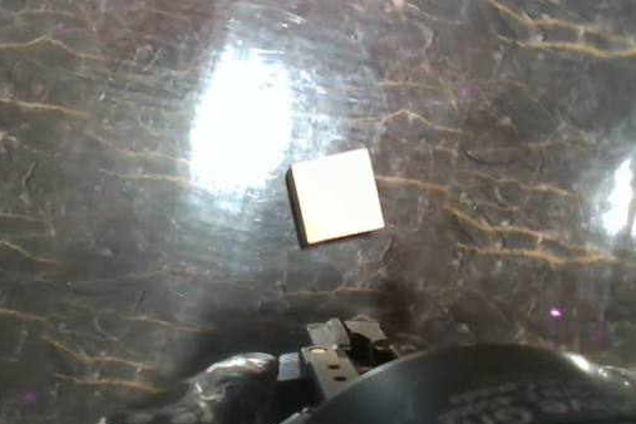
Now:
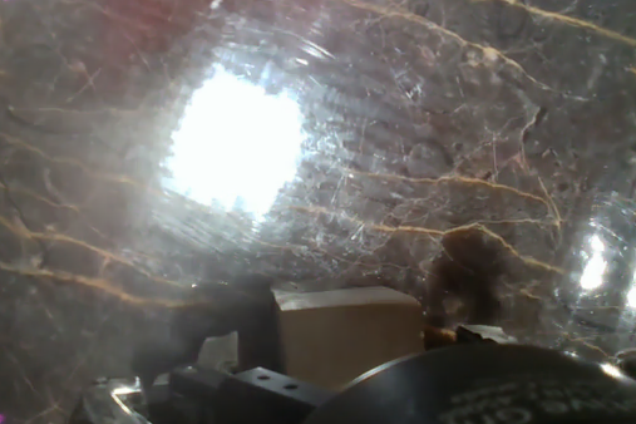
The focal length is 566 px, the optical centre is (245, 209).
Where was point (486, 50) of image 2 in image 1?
[395, 1]
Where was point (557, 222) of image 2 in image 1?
[453, 101]
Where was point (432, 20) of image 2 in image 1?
out of view
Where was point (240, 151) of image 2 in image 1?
[253, 85]
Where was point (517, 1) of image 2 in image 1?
out of view
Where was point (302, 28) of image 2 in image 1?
[281, 3]
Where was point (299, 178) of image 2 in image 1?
[291, 97]
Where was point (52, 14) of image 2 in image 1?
[126, 18]
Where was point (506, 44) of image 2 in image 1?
out of view
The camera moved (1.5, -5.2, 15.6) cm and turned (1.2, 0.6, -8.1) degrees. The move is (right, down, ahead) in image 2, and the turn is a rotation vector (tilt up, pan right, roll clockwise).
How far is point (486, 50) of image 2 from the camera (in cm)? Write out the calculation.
In image 1: (395, 1)
Lens distortion: small
With the camera's turn undone = (395, 1) rotated by (-1.2, -0.6, 8.1) degrees = (414, 37)
Shift in x = 414 - 486 = -72 px
Pixels from centre = 414 - 245 = 169 px
Depth = (focal length × move right - pixels from centre × move ahead) / shift = (566 × 1.5 - 169 × 15.6) / (-72) = (849 - 2636.4) / (-72) = -1787.4 / (-72) = 24.8 cm
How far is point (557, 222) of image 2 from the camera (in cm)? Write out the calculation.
In image 1: (453, 101)
Lens distortion: small
With the camera's turn undone = (453, 101) rotated by (-1.2, -0.6, 8.1) degrees = (458, 143)
Shift in x = 458 - 557 = -99 px
Pixels from centre = 458 - 245 = 213 px
Depth = (focal length × move right - pixels from centre × move ahead) / shift = (566 × 1.5 - 213 × 15.6) / (-99) = (849 - 3322.8) / (-99) = -2473.8 / (-99) = 25.0 cm
